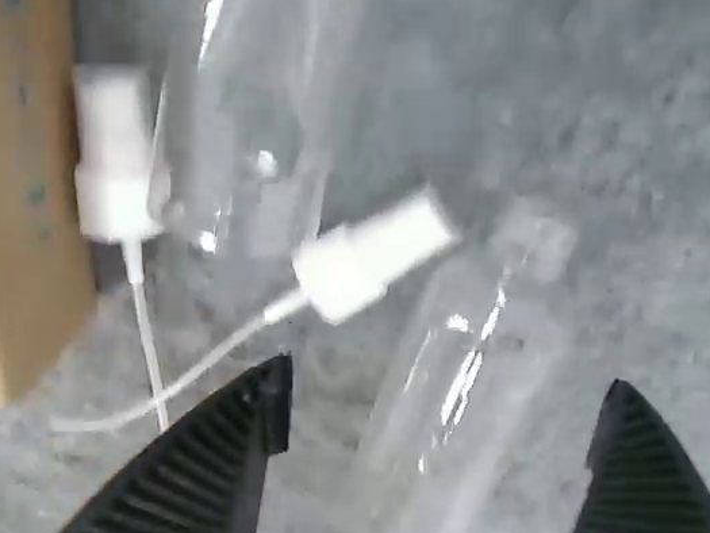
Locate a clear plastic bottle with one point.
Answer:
(479, 322)

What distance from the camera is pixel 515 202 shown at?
16.2 centimetres

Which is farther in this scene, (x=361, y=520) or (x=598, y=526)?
(x=361, y=520)

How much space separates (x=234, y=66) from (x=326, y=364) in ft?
0.294

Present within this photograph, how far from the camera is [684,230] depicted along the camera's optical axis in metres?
0.163

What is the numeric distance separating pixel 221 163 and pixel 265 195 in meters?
0.014

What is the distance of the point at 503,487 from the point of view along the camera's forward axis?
0.675ft

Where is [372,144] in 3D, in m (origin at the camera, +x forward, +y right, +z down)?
(0.157, 0.005, -0.031)

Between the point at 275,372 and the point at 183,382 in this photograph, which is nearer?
the point at 275,372

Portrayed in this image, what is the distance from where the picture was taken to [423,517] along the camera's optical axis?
0.213m

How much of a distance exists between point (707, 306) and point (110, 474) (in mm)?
198

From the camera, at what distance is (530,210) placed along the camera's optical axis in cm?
16.3

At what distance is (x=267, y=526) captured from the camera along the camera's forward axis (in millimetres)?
219

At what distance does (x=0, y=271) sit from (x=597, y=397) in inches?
6.51

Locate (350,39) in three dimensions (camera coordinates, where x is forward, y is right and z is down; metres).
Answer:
(0.148, -0.001, -0.054)

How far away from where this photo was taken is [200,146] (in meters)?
0.160

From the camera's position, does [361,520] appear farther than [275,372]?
Yes

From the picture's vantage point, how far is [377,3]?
14.5 centimetres
